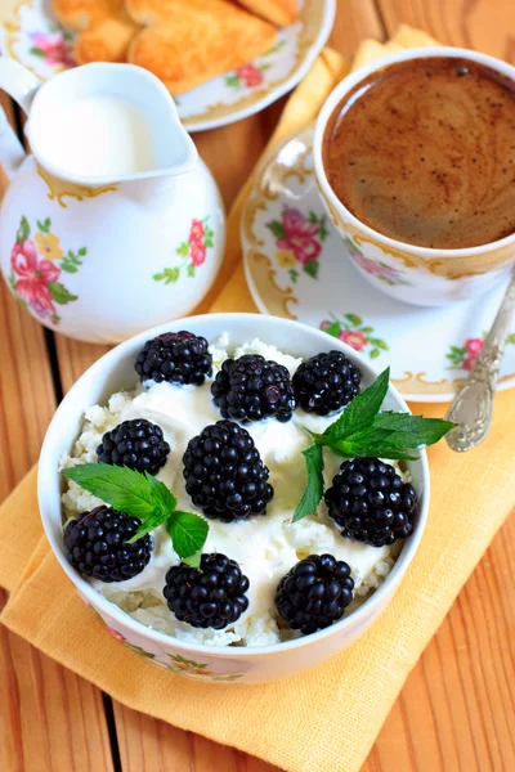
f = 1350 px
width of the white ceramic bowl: 117 mm.
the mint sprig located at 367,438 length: 56 mm.
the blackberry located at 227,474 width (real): 24 mm.
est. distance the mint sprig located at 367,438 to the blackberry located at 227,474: 46 mm.
